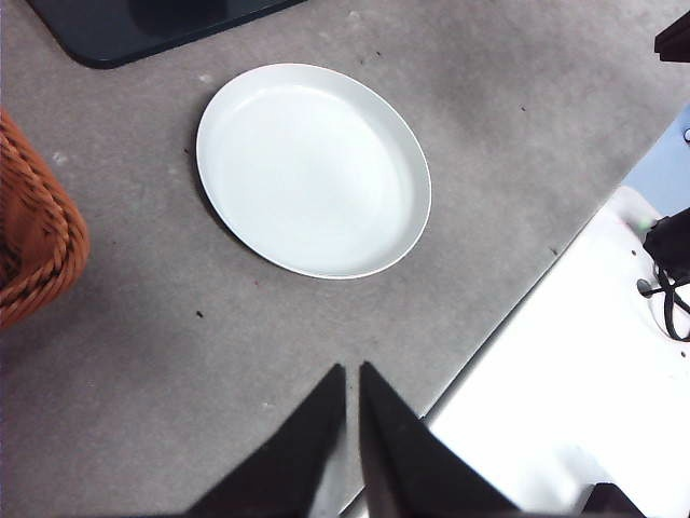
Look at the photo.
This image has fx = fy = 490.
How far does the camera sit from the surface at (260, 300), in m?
I'd say 0.336 m.

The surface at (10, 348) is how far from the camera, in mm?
Its depth is about 273 mm.

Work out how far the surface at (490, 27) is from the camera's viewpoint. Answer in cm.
About 55.0 cm.

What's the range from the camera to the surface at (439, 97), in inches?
Around 18.8 in.

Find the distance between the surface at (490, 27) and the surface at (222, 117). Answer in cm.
approx 34.6 cm

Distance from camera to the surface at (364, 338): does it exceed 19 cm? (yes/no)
yes

